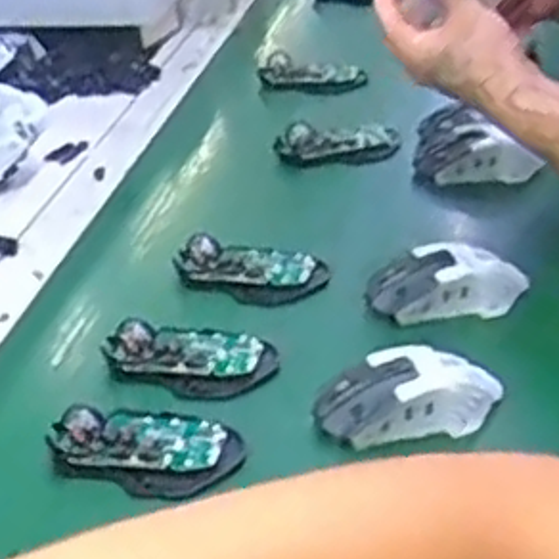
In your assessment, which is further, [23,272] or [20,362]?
[23,272]

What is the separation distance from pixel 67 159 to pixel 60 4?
280 millimetres

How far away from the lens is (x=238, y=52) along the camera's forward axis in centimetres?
145.9

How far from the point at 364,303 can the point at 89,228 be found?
26.0 cm

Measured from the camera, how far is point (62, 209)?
3.149 feet

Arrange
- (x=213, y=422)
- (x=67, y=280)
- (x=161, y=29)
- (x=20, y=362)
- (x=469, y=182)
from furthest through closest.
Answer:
(x=161, y=29)
(x=469, y=182)
(x=67, y=280)
(x=20, y=362)
(x=213, y=422)

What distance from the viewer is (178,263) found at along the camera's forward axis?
2.783 ft

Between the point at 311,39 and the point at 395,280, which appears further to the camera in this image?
the point at 311,39

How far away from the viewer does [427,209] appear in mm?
969

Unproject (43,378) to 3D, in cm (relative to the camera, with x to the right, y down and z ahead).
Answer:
(-16.0, 6.7, 74.3)

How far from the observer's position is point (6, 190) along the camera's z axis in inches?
40.13

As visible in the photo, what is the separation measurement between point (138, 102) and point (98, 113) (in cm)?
6.0

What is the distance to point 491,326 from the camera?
2.581 ft

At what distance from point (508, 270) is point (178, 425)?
26.7cm

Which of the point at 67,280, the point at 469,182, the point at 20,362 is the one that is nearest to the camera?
the point at 20,362

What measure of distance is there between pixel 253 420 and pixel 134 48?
28.83 inches

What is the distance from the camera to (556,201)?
894mm

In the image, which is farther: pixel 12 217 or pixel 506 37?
pixel 12 217

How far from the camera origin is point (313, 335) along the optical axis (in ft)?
2.483

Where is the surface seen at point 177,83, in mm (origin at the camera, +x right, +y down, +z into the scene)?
(-115, -220, 1256)

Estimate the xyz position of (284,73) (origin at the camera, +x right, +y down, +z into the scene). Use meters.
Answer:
(0.005, -0.218, 1.191)

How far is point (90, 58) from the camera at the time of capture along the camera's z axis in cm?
130.7

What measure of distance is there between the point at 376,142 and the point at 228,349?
383 millimetres
